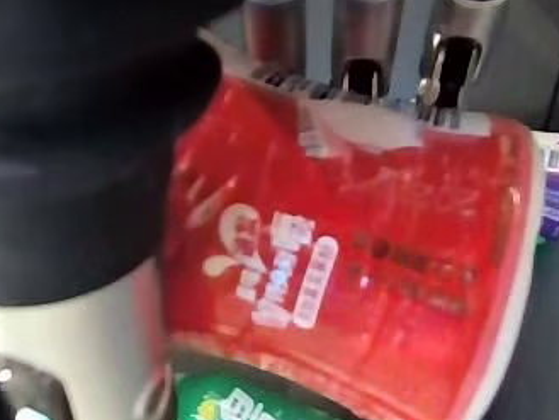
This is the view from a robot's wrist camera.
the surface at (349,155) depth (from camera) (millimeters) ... 95
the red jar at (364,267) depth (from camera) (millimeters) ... 92
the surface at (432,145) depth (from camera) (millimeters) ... 96
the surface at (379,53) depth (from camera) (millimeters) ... 146
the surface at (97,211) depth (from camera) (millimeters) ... 61
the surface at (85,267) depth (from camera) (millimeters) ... 66
